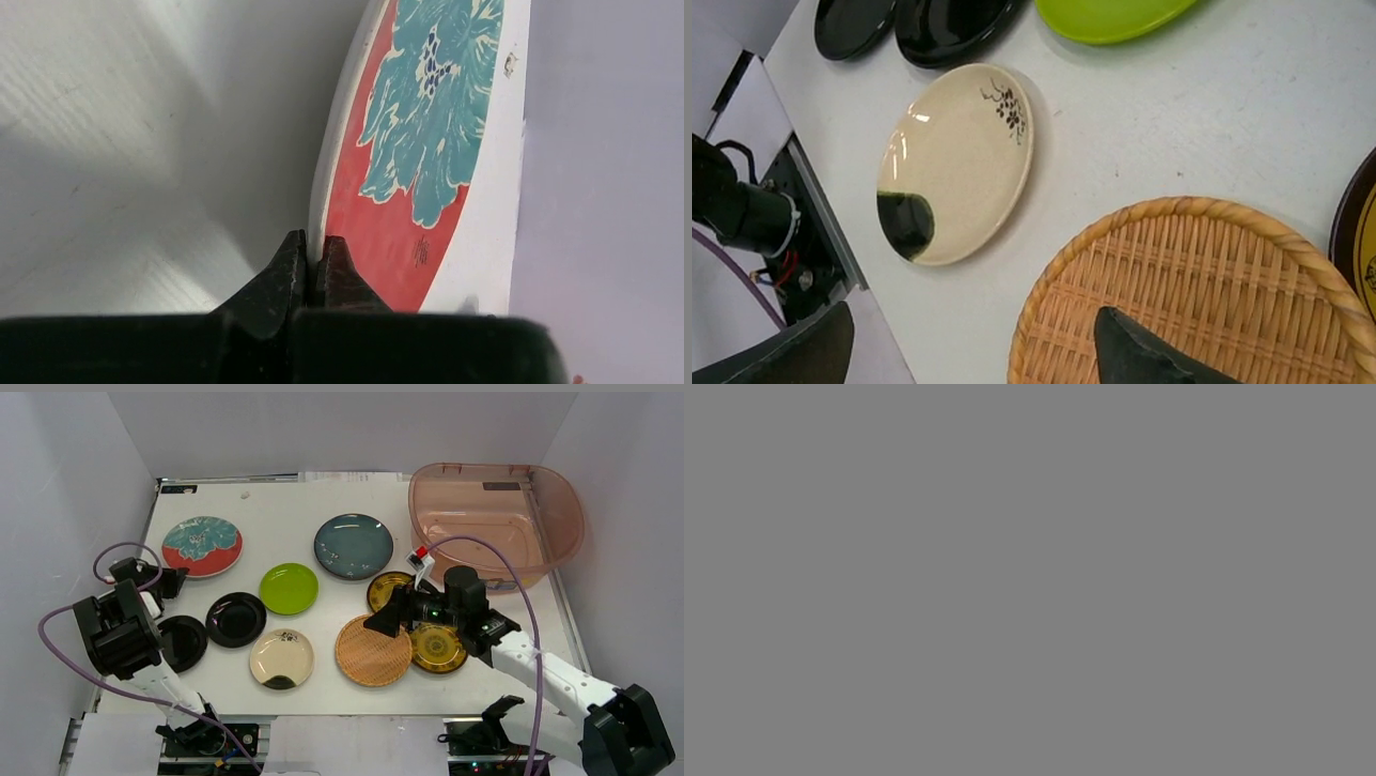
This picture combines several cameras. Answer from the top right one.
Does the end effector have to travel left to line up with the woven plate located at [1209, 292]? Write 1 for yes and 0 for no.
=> 0
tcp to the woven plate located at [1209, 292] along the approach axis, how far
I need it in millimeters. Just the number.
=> 63
